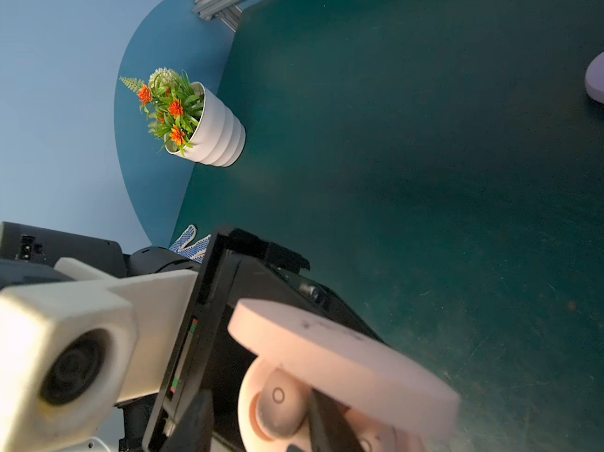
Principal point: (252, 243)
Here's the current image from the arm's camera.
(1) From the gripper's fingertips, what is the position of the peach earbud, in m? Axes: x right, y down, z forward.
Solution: (0.006, -0.002, -0.004)
